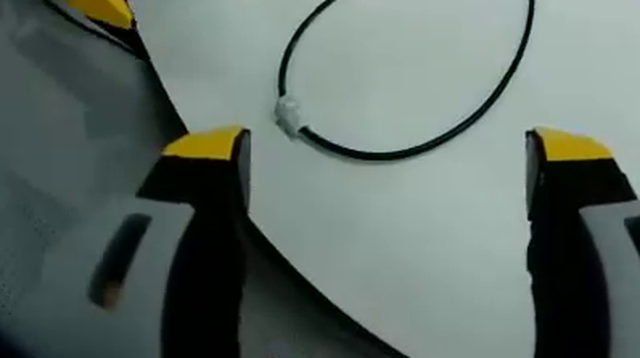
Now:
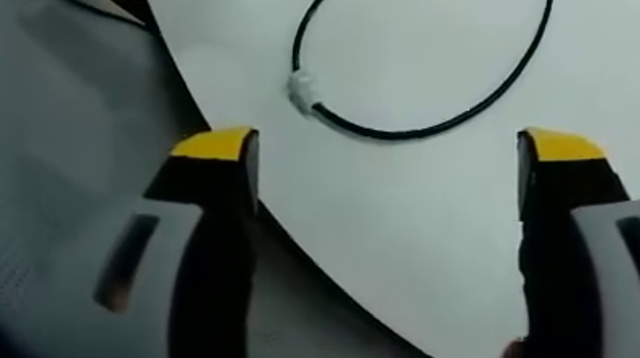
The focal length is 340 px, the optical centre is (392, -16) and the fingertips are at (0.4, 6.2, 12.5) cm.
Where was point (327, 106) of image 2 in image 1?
[313, 129]
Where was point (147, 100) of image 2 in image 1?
[137, 127]
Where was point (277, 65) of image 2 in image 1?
[264, 91]
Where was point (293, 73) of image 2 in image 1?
[279, 98]
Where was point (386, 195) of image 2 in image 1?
[374, 213]
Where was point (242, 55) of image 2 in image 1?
[229, 82]
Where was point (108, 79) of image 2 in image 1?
[99, 104]
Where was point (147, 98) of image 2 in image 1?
[137, 125]
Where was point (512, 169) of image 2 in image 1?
[516, 172]
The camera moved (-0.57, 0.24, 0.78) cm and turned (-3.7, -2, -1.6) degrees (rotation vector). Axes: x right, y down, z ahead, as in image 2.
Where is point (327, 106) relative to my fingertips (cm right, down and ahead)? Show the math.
Same point in image 1: (313, 129)
Lens distortion: too large to triangulate
Depth ≈ 24.9 cm
Right of the camera ≈ -5.1 cm
Down from the camera ≈ 9.5 cm
From the fingertips = (right, down, depth) − fingertips = (-5.1, 9.5, 24.9) − (0.4, 6.2, 12.5) = (-5.5, 3.3, 12.4) cm
Between the fingers? no
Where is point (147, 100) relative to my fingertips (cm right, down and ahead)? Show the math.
Same point in image 1: (137, 127)
Lens distortion: too large to triangulate
Depth ≈ 22.6 cm
Right of the camera ≈ -21.4 cm
Down from the camera ≈ 10.2 cm
From the fingertips = (right, down, depth) − fingertips = (-21.4, 10.2, 22.6) − (0.4, 6.2, 12.5) = (-21.8, 4.0, 10.1) cm
Between the fingers? no
